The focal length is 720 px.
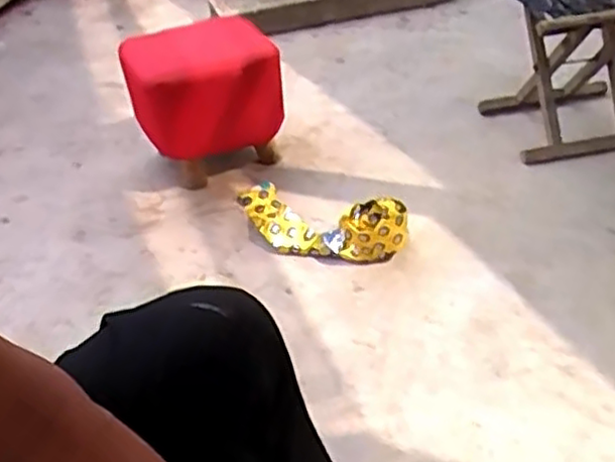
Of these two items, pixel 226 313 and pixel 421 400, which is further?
pixel 421 400

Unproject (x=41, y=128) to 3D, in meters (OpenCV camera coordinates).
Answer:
(-0.652, -0.251, 1.774)

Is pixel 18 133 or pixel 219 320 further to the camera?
pixel 18 133

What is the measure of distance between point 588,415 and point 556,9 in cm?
82.2

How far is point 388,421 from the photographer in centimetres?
96.4

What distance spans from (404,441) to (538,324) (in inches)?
12.25

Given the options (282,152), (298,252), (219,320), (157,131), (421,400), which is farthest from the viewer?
(282,152)

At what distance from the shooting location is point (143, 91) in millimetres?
1406

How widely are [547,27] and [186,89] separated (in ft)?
2.25

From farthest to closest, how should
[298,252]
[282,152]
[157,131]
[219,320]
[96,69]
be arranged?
[96,69] → [282,152] → [157,131] → [298,252] → [219,320]

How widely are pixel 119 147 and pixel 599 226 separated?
3.474 feet

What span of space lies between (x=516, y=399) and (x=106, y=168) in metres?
1.03

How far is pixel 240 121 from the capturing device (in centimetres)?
140.7

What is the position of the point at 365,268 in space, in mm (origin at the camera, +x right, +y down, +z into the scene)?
(99, 65, 1233)

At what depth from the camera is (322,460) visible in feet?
1.87

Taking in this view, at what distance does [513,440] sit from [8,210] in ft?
3.39

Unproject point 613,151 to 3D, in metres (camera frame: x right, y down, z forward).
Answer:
(0.623, -0.161, 1.459)

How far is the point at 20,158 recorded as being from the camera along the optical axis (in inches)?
61.43

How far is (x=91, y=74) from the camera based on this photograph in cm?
195.2

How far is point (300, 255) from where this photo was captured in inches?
49.63

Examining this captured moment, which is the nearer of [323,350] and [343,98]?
[323,350]

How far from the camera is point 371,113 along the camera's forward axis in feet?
5.48

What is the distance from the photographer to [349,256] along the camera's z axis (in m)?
1.25
